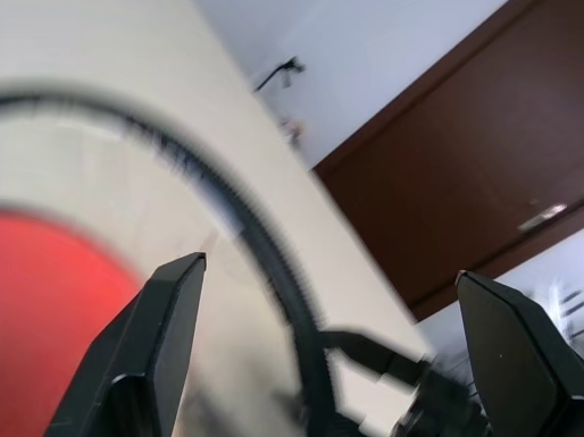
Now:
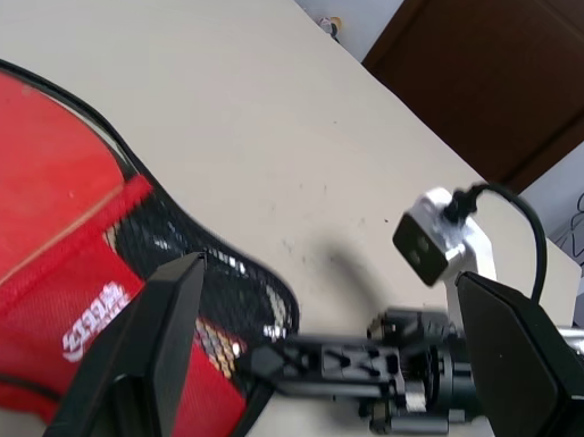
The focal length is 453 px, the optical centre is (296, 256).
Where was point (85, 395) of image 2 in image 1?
on the gripper
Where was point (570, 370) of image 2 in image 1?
on the gripper
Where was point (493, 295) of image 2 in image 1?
on the gripper
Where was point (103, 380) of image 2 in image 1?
on the gripper
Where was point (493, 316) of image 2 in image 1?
on the gripper
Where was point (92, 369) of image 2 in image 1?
on the gripper
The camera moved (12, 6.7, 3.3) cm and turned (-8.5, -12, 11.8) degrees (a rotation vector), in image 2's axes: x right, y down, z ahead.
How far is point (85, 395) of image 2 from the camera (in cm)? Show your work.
Same point in image 1: it moves with the camera, so can't triangulate
Depth by eye ~ 7.2 cm
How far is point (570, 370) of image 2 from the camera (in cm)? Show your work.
Same point in image 1: it moves with the camera, so can't triangulate
Depth by eye ~ 8.3 cm
